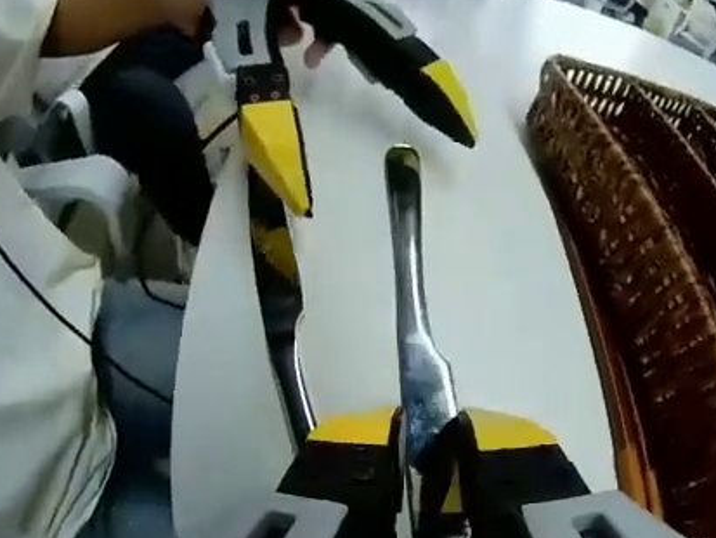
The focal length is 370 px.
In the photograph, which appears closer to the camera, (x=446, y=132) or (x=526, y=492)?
(x=526, y=492)

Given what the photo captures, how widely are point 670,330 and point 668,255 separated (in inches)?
1.18

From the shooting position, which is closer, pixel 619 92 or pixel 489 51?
pixel 619 92

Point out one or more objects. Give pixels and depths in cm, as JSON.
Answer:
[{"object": "silver knife", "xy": [408, 282], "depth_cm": 15.6}]

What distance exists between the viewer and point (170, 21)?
0.630ft

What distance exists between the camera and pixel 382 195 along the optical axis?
0.18 m

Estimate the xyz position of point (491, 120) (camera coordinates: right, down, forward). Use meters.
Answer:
(0.088, -0.102, 0.225)

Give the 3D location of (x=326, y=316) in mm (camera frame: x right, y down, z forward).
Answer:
(-13, 19, 147)

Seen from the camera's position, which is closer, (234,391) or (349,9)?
(234,391)

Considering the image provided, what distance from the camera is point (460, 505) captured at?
10.5 centimetres

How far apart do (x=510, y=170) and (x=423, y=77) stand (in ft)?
0.25

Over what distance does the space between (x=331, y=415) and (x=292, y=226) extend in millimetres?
88

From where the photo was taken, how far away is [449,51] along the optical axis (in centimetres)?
28.8

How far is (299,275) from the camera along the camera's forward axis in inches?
6.17

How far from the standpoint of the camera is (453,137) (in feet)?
0.58

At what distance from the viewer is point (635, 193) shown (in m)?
0.12

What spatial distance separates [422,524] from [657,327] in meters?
0.12

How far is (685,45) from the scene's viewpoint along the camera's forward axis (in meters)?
1.74
